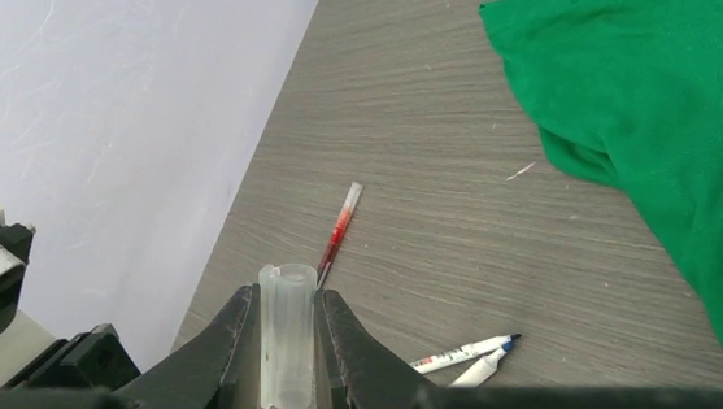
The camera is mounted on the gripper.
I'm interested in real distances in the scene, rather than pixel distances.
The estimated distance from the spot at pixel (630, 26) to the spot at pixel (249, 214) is 18.3 in.
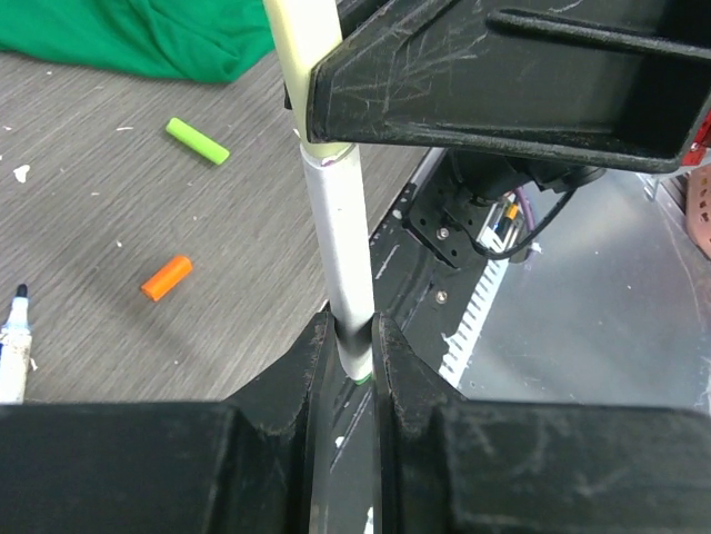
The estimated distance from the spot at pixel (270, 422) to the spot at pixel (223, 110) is 12.4 in.
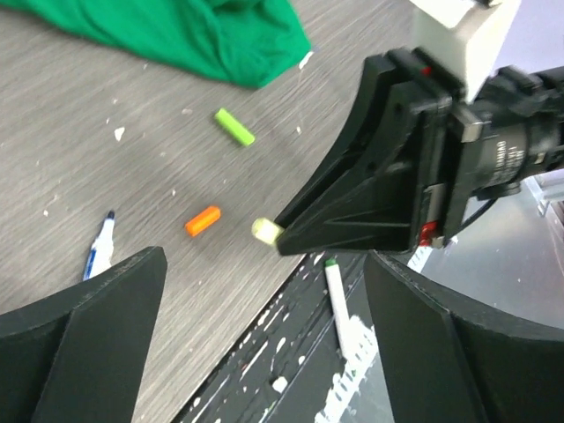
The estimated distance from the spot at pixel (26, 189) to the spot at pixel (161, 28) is 6.8 in.
